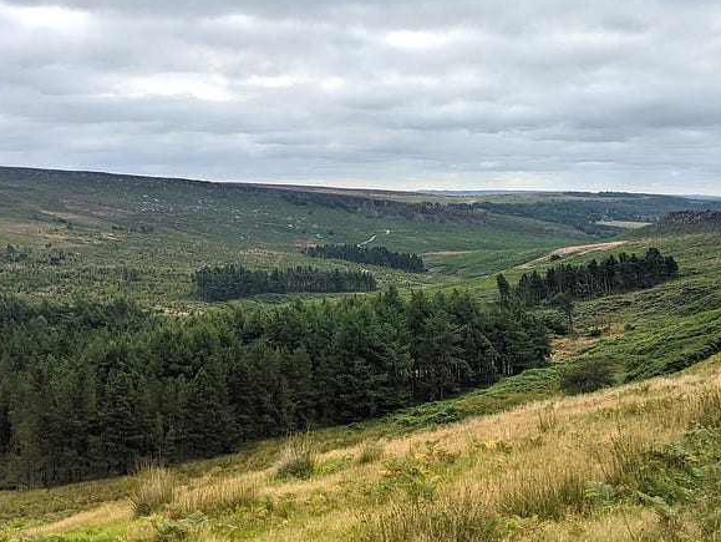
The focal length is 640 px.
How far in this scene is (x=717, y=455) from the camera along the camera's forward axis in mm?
7960

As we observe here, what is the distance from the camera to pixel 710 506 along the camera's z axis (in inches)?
236

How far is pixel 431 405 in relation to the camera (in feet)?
202

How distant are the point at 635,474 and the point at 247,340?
69.8m

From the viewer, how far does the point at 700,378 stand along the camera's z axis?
914 inches

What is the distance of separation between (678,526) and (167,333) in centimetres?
7175

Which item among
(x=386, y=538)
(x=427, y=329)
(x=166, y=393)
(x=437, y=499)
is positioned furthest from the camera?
(x=427, y=329)

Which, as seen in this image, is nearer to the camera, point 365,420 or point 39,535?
point 39,535

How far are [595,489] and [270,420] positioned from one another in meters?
58.9

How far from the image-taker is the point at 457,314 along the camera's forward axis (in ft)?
255

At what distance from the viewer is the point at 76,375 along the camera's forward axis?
201ft

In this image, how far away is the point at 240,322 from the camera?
7748 centimetres

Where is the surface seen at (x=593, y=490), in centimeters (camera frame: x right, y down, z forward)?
(283, 263, 776)

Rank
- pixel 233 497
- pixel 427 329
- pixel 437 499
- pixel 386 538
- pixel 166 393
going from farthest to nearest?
pixel 427 329, pixel 166 393, pixel 233 497, pixel 437 499, pixel 386 538

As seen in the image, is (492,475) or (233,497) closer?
(492,475)

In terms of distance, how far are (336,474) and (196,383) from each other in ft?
156

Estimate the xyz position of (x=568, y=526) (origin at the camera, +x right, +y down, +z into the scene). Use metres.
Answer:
(2.28, 2.75, 7.05)

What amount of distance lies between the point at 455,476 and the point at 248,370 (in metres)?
52.4

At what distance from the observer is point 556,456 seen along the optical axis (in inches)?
402

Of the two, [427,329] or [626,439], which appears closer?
[626,439]

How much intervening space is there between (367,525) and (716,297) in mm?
80848

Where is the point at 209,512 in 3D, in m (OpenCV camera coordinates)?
(-2.60, 4.26, 12.27)

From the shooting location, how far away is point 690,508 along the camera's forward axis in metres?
6.15
